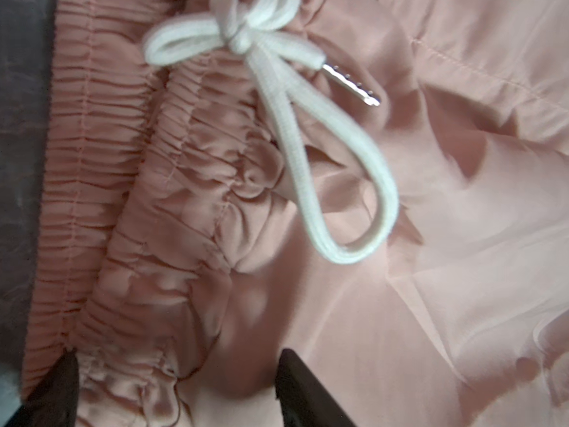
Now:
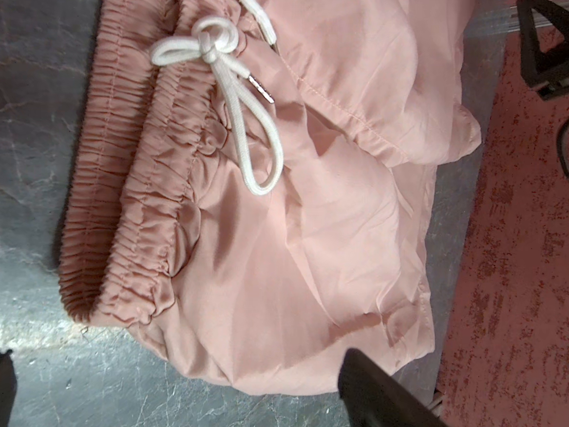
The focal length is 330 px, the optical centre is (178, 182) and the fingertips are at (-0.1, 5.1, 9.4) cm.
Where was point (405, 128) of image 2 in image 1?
out of view
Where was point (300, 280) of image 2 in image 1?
[413, 327]
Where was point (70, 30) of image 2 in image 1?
[25, 71]
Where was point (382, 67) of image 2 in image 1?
out of view
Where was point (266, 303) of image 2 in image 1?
[356, 384]
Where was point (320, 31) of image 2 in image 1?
out of view
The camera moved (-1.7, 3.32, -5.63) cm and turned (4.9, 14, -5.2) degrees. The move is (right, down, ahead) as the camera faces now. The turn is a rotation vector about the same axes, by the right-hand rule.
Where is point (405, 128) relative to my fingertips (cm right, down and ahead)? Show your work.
In image 1: out of view, so can't triangulate
Depth ≈ 25.8 cm
Right of the camera ≈ 17.8 cm
Down from the camera ≈ -3.9 cm
From the fingertips = (right, down, depth) - fingertips = (17.8, -3.9, 25.8) - (-0.1, 5.1, 9.4) = (17.9, -9.0, 16.4) cm
Is that point where the fingertips would close? no
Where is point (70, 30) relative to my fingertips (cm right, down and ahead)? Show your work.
In image 1: (25, 71)
Lens distortion: small
Corrected for the turn = (25, 71) rotated by (-4.9, -14, 5.2) degrees = (-69, 68)
Parallax in x = -69 - 70 = -139 px
Pixels from centre = -69 - 178 = -247 px
Depth = (focal length · move right - pixels from centre · move ahead) / parallax = (330 · (-1.7) - (-247) · (-5.63)) / (-139) = (-561 - 1390.61) / (-139) = -1951.61 / (-139) = 14.0 cm
Right of the camera ≈ -4.6 cm
Down from the camera ≈ -6.0 cm
From the fingertips = (right, down, depth) - fingertips = (-4.6, -6.0, 14.0) - (-0.1, 5.1, 9.4) = (-4.5, -11.1, 4.6) cm
Is that point where the fingertips would close? no
